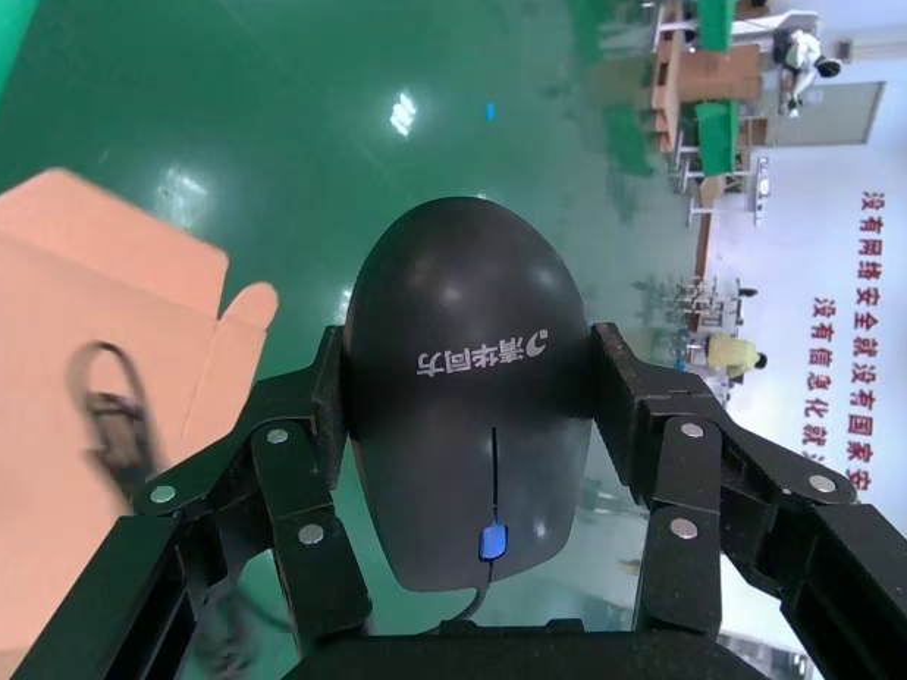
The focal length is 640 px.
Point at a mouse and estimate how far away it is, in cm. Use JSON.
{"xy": [465, 417], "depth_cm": 13.4}
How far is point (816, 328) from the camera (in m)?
4.85
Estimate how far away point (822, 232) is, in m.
4.92
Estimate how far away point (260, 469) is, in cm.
10.6
